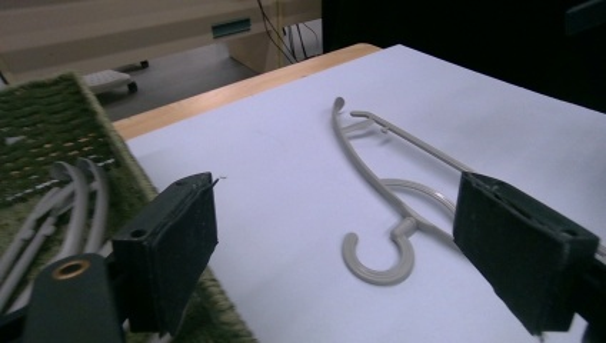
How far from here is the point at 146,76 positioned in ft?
6.147

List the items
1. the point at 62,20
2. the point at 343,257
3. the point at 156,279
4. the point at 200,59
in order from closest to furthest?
the point at 156,279, the point at 343,257, the point at 62,20, the point at 200,59

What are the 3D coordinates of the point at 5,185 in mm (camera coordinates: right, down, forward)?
(-302, 14, 311)

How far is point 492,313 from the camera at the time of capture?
0.246m

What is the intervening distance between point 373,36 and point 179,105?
38.40 inches

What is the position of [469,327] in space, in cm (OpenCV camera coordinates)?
(12.8, 12.2, 23.8)

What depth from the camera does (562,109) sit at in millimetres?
487

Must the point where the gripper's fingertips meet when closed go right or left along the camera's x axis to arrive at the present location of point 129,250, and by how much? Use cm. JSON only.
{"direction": "left", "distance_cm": 4.5}

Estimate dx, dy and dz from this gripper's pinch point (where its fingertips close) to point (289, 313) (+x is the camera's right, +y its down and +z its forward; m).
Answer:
(-0.021, 0.106, 0.132)

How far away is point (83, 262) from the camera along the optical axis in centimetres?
6.2

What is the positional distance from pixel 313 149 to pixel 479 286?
0.234 m

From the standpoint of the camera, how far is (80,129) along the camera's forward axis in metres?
0.328

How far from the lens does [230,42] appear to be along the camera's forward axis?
6.716ft

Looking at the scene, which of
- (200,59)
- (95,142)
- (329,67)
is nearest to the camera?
(95,142)

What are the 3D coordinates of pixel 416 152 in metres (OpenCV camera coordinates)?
(0.147, -0.025, 0.404)

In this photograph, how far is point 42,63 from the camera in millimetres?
1099

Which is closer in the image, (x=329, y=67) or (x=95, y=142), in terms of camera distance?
(x=95, y=142)

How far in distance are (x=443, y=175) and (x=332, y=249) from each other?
0.579ft

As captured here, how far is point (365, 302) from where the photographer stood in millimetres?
253

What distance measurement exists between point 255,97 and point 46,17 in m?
1.045

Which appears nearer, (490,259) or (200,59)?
(490,259)

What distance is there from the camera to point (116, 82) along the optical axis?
1.607m

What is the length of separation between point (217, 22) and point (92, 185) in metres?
1.375

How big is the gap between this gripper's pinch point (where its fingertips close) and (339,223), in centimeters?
20.7

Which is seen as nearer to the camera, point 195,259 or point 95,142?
point 195,259

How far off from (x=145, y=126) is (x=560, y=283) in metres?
0.507

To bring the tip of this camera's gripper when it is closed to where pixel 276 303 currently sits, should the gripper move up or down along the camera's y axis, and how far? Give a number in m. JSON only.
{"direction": "down", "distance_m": 0.100}
